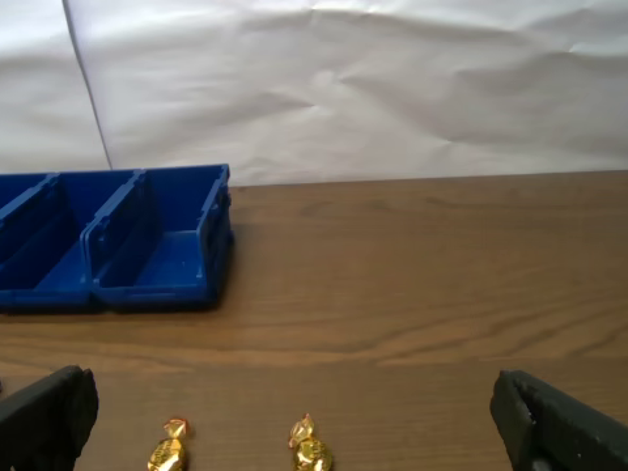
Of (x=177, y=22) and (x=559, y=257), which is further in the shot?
(x=177, y=22)

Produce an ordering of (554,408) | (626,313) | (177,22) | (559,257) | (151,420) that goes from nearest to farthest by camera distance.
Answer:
(554,408)
(151,420)
(626,313)
(559,257)
(177,22)

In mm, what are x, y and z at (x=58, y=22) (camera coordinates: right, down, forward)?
(-293, -244, 480)

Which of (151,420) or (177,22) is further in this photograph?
(177,22)

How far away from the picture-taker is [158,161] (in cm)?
56.6

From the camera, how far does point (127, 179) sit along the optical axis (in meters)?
0.45

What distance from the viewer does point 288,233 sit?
0.50 metres

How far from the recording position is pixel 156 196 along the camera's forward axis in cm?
46.1

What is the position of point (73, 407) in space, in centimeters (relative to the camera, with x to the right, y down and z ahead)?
(-5.0, 3.6, 8.6)

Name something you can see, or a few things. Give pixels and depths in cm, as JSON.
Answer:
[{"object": "white sheet", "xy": [407, 79], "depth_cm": 52.1}, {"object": "gold candies", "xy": [172, 446], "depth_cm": 24.5}]

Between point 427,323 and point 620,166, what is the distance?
17.82 inches

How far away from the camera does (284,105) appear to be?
1.729ft

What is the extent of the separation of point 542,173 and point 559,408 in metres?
0.61

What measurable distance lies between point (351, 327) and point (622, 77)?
48.4 cm

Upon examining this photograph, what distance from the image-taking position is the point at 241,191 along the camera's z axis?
0.60 m

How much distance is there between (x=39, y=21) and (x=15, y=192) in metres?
0.20

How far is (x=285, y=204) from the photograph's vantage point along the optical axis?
0.56 metres

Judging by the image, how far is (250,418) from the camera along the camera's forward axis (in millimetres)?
283
